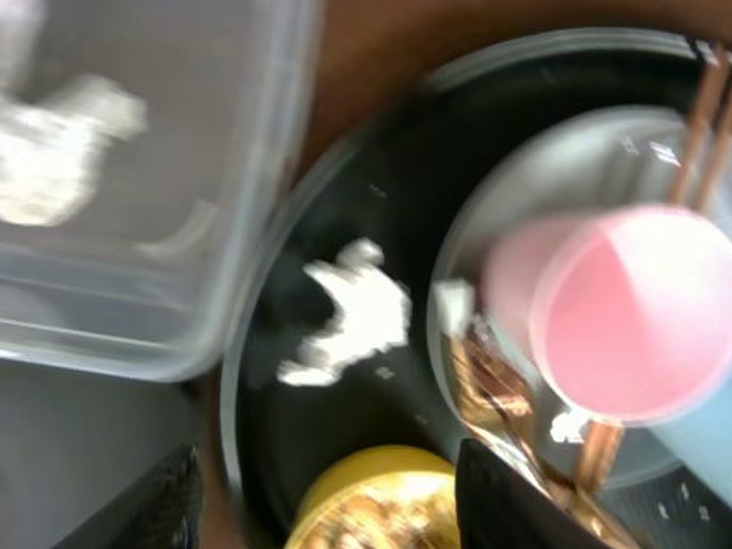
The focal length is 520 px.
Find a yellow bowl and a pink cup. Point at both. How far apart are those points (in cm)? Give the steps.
Yellow bowl: at (375, 465), depth: about 26.0 cm
Pink cup: at (618, 295), depth: about 17.5 cm
Gap in the image plane: about 11.7 cm
Depth gap = 26.0 - 17.5 = 8.5 cm
Straight-line distance = sqrt(gap in the image plane^2 + depth gap^2) = sqrt(11.7^2 + 8.5^2) = 14.5 cm
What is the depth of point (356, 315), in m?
0.26
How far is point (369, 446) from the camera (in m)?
0.27
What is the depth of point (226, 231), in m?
0.24
